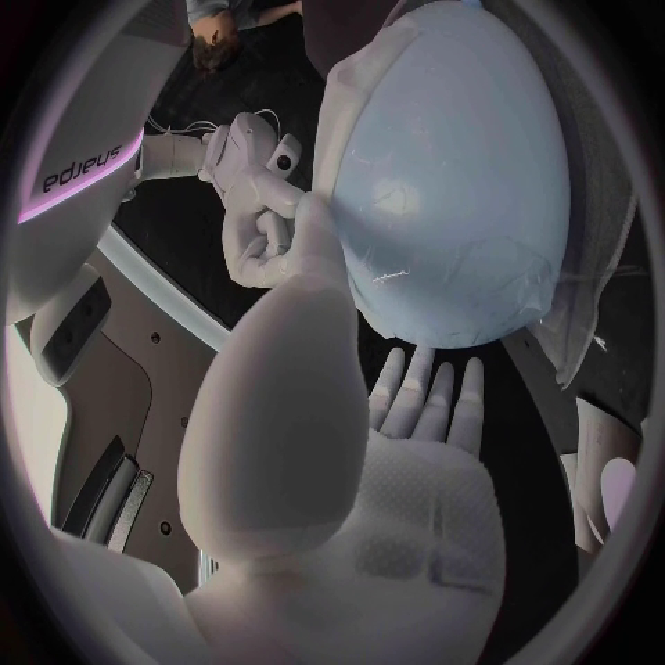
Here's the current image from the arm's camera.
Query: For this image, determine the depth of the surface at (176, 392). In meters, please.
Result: Roughly 1.053 m.
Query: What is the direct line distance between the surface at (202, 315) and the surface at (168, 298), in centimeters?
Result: Roughly 33.9 cm.
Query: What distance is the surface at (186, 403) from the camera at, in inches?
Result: Roughly 42.9 in.
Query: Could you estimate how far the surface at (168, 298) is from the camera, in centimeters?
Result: Roughly 121.2 cm.
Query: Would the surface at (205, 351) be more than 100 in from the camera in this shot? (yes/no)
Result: No.
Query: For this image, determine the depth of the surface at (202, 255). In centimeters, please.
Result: Roughly 115.1 cm.
